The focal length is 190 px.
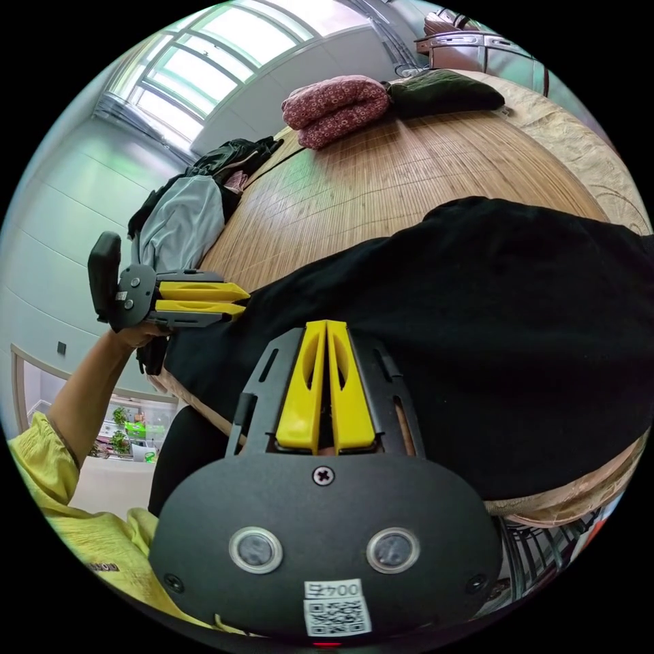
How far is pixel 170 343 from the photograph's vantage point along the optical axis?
1.685ft

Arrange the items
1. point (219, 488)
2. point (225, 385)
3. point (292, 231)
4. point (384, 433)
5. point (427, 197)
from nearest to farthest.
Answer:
point (219, 488) → point (384, 433) → point (427, 197) → point (225, 385) → point (292, 231)

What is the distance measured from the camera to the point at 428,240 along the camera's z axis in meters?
0.159

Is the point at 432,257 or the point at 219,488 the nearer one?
the point at 219,488

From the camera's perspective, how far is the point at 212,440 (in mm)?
360

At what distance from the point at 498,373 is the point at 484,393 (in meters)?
0.018

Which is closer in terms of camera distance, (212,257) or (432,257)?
(432,257)

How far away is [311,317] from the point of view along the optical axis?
218 mm

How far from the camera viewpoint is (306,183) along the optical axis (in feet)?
1.253

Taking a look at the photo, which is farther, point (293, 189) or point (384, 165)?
point (293, 189)

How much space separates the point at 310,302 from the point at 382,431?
18.2 cm

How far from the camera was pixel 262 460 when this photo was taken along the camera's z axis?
48 mm

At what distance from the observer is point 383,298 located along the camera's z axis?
0.179m

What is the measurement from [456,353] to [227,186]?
1.065 metres

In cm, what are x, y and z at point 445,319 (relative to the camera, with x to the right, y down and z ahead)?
(9.7, -1.1, 14.1)

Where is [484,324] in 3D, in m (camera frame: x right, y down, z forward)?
(0.123, -0.006, 0.121)

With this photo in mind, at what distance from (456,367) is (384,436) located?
10.0 cm

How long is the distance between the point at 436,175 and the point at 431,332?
0.260 m

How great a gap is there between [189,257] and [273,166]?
1.682 feet

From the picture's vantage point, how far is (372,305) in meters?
0.183

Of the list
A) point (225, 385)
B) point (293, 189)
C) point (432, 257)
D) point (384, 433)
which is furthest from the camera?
point (293, 189)

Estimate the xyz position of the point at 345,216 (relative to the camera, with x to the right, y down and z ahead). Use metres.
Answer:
(0.025, -0.184, 0.269)

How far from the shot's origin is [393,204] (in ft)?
0.745
